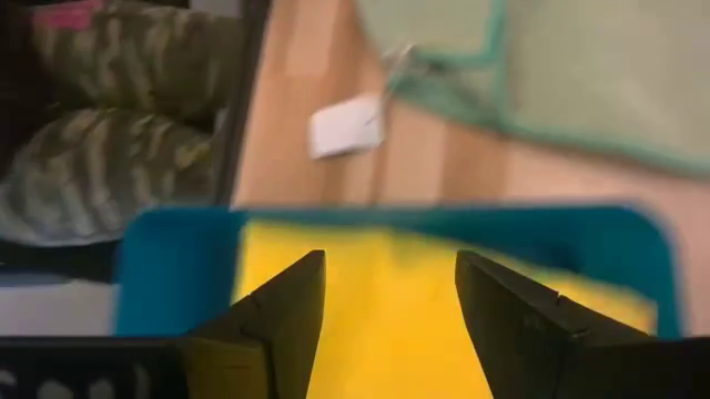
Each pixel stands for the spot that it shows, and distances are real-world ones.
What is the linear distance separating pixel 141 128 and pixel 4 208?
0.190 metres

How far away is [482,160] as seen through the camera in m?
0.224

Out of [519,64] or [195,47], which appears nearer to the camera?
[519,64]

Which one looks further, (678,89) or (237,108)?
(237,108)

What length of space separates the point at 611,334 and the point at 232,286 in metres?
0.232

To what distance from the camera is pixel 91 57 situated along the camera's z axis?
43.0 centimetres

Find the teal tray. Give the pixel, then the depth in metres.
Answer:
(166,261), 0.212 metres

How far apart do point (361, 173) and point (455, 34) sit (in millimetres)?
103

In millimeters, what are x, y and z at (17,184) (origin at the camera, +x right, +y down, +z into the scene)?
(-394, -20, 414)

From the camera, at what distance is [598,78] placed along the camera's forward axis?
218 mm

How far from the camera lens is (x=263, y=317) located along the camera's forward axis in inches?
2.55

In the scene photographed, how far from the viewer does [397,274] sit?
199 mm

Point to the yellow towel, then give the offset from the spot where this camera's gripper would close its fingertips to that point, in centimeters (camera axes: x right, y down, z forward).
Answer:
(366, 299), offset (-0.5, 3.5, 8.8)

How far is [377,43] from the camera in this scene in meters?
0.238

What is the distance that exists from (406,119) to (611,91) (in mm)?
124

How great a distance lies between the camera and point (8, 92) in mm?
406

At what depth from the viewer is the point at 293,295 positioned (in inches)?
2.92

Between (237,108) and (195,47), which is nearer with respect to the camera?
(237,108)

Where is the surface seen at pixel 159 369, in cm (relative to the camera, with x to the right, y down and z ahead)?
(-2.0, 1.7, 3.6)
